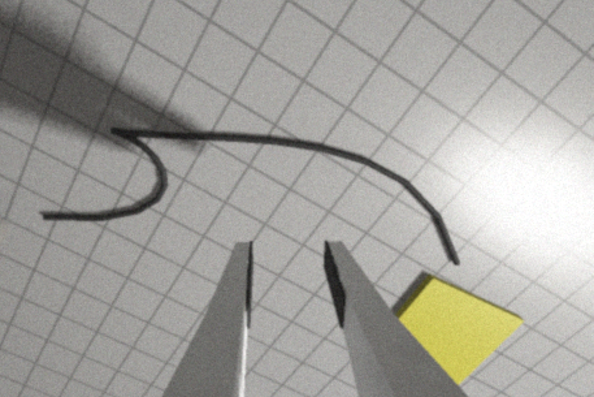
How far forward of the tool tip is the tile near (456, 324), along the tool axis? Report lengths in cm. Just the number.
6.2
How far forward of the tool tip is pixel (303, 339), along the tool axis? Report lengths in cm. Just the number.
7.0
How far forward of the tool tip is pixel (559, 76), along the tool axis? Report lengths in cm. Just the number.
6.5
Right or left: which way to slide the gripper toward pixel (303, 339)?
right
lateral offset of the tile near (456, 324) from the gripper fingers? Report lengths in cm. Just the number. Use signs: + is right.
+13.7
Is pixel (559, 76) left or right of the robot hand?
right
